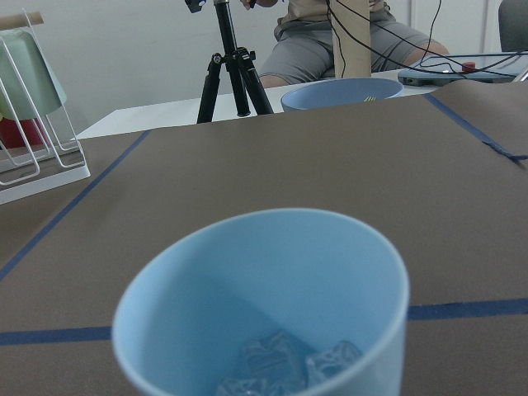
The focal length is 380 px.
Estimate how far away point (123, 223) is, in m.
0.326
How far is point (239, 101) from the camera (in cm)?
62.0
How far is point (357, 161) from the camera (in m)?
0.367
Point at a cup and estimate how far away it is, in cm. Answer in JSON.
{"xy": [265, 304], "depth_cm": 14.2}
